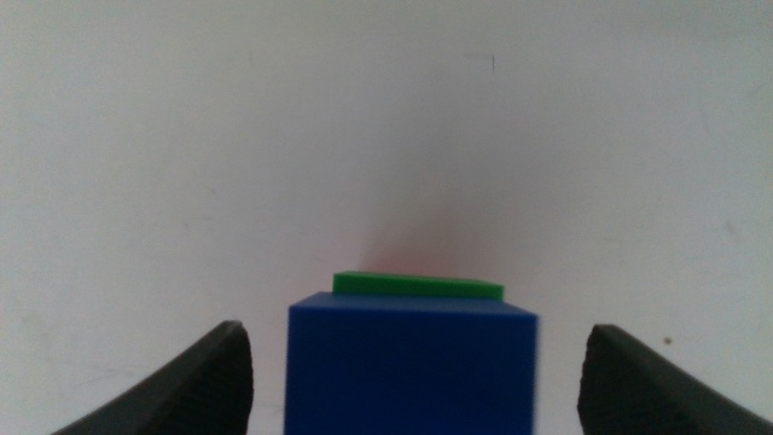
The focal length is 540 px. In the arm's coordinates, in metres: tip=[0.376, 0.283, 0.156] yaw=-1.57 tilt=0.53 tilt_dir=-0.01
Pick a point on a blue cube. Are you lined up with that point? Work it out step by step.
Blue cube: pixel (411, 367)
Spot straight below the gripper: (410, 365)
Error right in the image ≈ 0.000 m
Error up in the image ≈ -0.001 m
Image right, in the arm's axes = (cos(yaw), sin(yaw)) = (cos(-1.57), sin(-1.57)) = (0.001, -1.000)
Image up, in the arm's axes = (-sin(yaw), cos(yaw)) = (1.000, 0.001)
Move = error right × image right + error up × image up = 0.000 × (0.001, -1.000) + (-0.001) × (1.000, 0.001) = (-0.001, 0.000) m
New position = tip + move = (0.376, 0.283) + (-0.001, 0.000) = (0.375, 0.283) m
Distance to move = √((-0.001)² + 0.000²) = 0.001 m
Lined up (within 0.02 m)? 0.001 < 0.02, so yes
